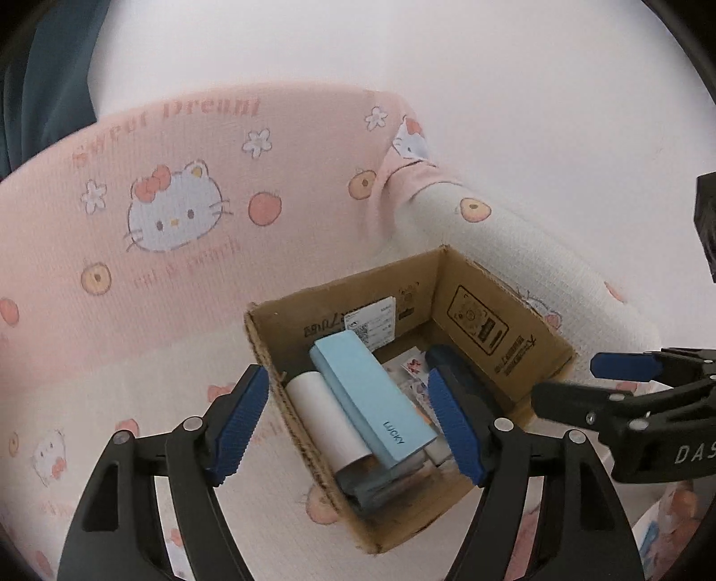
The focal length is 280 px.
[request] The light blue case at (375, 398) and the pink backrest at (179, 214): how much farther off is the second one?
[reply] 5.5 inches.
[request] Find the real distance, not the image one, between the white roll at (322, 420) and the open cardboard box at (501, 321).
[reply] 10.2 inches.
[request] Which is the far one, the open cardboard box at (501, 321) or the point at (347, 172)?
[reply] The point at (347, 172).
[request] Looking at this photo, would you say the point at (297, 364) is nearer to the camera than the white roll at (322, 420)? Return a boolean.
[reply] False
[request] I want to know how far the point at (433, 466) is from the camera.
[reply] 11.8 inches.
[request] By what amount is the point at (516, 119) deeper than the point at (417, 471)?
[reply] 2.8 inches.
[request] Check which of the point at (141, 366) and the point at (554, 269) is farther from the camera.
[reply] The point at (141, 366).
